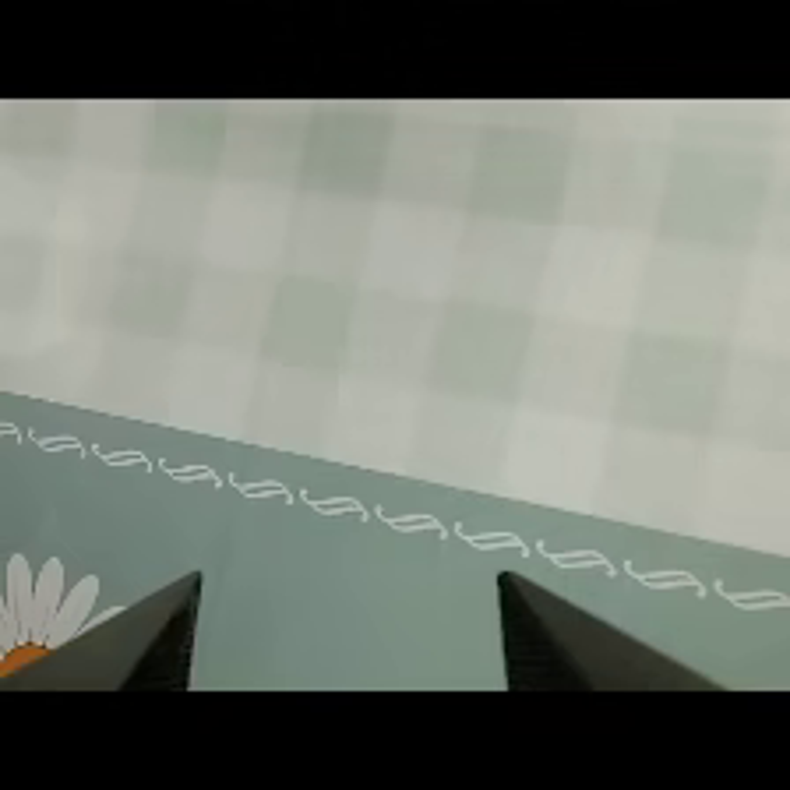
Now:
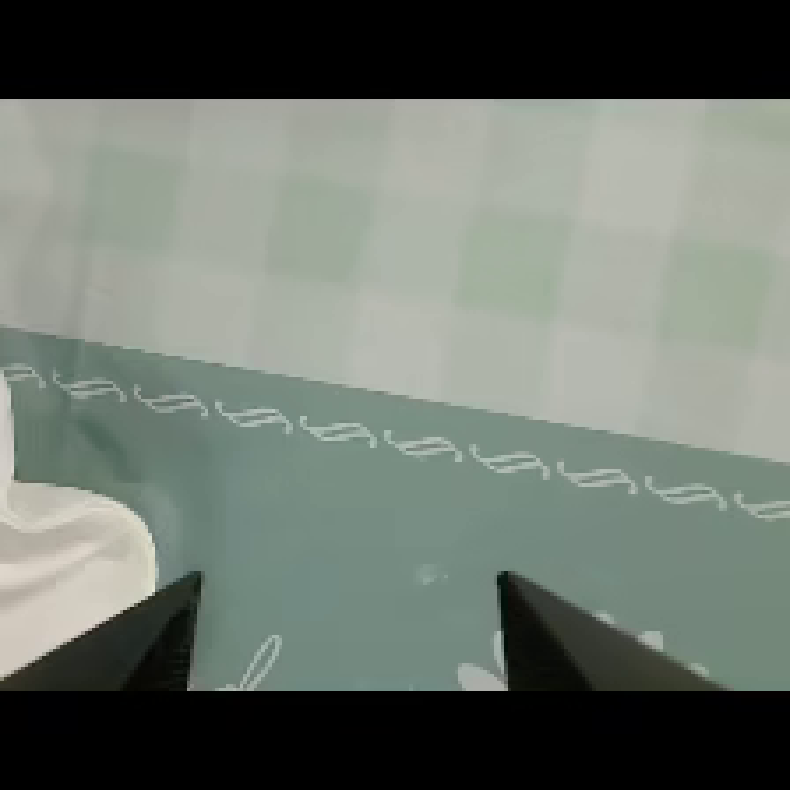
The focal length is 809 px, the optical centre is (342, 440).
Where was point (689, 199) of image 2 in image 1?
out of view
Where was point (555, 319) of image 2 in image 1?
[715, 438]
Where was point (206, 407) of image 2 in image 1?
[364, 510]
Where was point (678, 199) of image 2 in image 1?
out of view
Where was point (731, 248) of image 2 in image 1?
out of view
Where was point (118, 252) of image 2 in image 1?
[291, 364]
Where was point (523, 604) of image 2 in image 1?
on the gripper
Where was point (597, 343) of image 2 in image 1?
[761, 465]
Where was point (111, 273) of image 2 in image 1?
[283, 382]
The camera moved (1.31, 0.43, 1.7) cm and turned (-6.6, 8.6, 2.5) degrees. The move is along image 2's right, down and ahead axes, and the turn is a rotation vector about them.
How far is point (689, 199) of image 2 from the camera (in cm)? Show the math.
In image 1: out of view, so can't triangulate
Estimated depth ≈ 31.6 cm
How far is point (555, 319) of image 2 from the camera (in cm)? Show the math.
In image 1: (715, 438)
Lens distortion: small
Corrected for the turn = (715, 438) rotated by (6.6, -8.6, -2.5) degrees = (576, 334)
Shift in x = 576 - 555 = 21 px
Pixels from centre = 576 - 342 = 234 px
Depth = (focal length × move right - pixels from centre × move ahead) / shift = (809 × 1.31 - 234 × 1.7) / 21 = (1059.79 - 397.8) / 21 = 661.99 / 21 = 31.5 cm
